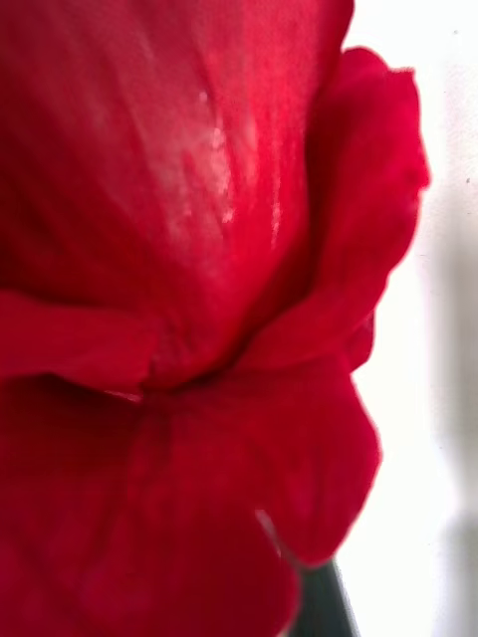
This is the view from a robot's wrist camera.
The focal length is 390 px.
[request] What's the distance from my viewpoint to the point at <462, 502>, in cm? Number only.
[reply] 9.7
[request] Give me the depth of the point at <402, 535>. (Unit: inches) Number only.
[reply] 3.9
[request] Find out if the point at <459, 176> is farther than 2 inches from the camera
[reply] yes
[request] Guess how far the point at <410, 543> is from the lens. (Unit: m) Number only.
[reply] 0.100
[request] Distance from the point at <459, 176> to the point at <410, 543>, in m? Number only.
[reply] 0.090
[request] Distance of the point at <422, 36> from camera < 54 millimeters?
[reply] no
